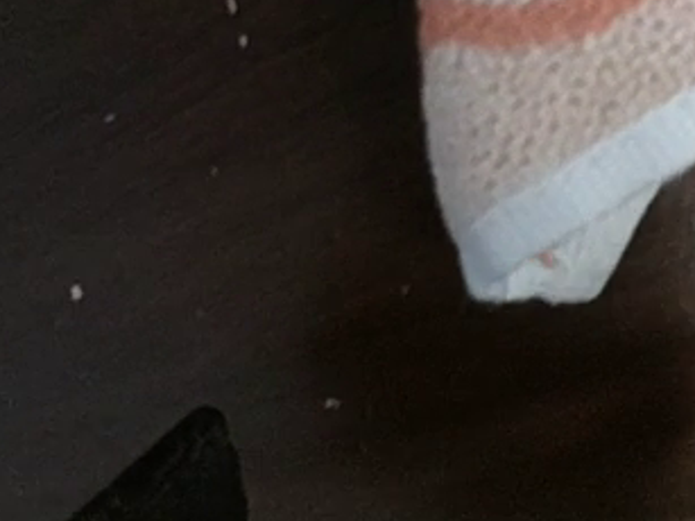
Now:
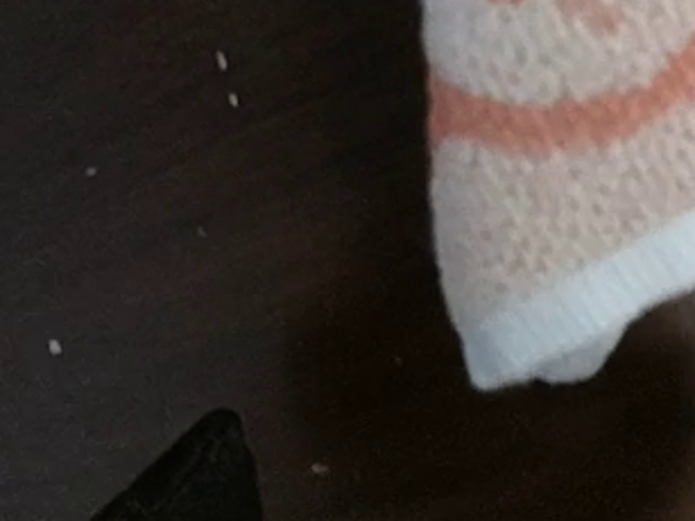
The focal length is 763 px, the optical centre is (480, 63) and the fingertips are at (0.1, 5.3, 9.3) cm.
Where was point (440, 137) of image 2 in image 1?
[429, 45]
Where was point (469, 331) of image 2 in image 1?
[463, 236]
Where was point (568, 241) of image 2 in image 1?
[549, 133]
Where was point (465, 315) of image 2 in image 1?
[458, 217]
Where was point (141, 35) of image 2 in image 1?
out of view
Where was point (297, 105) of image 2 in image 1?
[304, 42]
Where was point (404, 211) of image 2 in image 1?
[408, 142]
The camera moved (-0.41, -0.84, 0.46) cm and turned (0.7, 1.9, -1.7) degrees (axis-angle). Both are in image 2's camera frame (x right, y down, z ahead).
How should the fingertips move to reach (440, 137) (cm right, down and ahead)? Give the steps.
Same point in image 1: (429, 45)
Lens distortion: small
Without the rotation = (429, 45) rotated by (-0.7, -1.9, 1.7) degrees = (404, 52)
Disparity in y = 52 - 137 = -85 px
Pixels from centre = 52 - 63 = -11 px
Depth = (focal length × move down - pixels from centre × move ahead) / disparity = (763 × (-0.84) - (-11) × 0.46) / (-85) = (-640.92 - (-5.06)) / (-85) = -635.86 / (-85) = 7.5 cm
Right of the camera = (x - centre x) × depth / focal length = (440 - 480) × 7.5 / 763 = -0.4 cm
Down from the camera = (y - centre y) × depth / focal length = (137 - 63) × 7.5 / 763 = 0.7 cm
From the fingertips = (right, down, depth) - fingertips = (-0.4, 0.7, 7.5) - (0.1, 5.3, 9.3) = (-0.5, -4.6, -1.8) cm
Between the fingers? no
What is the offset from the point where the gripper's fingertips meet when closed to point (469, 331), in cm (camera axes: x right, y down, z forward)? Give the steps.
Same point in image 1: (463, 236)
Lens distortion: too large to triangulate
Depth ≈ 7.3 cm
Right of the camera = (x - centre x) × depth / focal length = (469 - 480) × 7.3 / 763 = -0.1 cm
Down from the camera = (y - centre y) × depth / focal length = (331 - 63) × 7.3 / 763 = 2.6 cm
From the fingertips = (right, down, depth) - fingertips = (-0.1, 2.6, 7.3) - (0.1, 5.3, 9.3) = (-0.2, -2.7, -2.0) cm
Between the fingers? no
